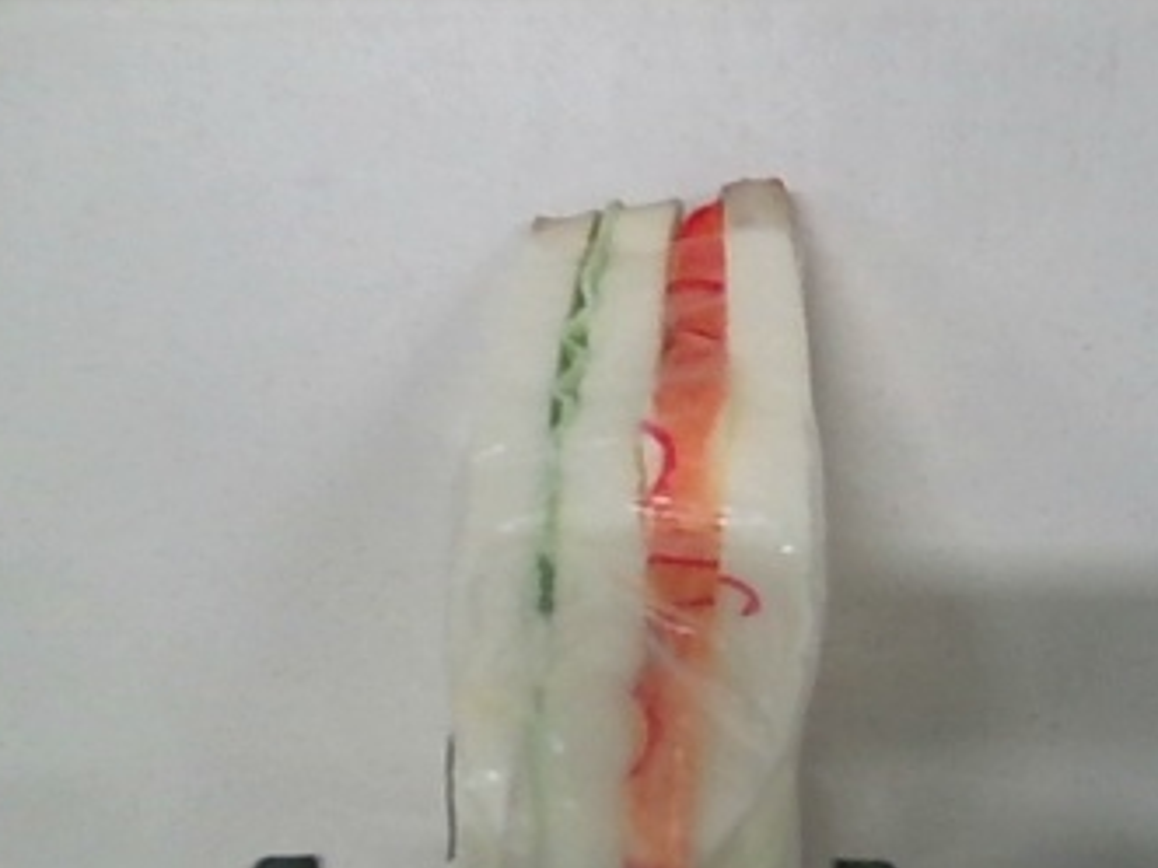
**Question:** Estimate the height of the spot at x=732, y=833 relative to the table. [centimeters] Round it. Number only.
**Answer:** 8

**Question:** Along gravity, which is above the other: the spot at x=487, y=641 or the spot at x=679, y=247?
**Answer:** spot at x=487, y=641

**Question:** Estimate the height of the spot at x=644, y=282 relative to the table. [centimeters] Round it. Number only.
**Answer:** 4

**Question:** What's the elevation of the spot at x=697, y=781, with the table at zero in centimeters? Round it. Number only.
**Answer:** 8

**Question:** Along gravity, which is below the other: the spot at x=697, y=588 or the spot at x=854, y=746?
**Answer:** spot at x=854, y=746

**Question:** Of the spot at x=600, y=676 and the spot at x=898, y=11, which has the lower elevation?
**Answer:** spot at x=898, y=11

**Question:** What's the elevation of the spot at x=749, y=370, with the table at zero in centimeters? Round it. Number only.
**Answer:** 6

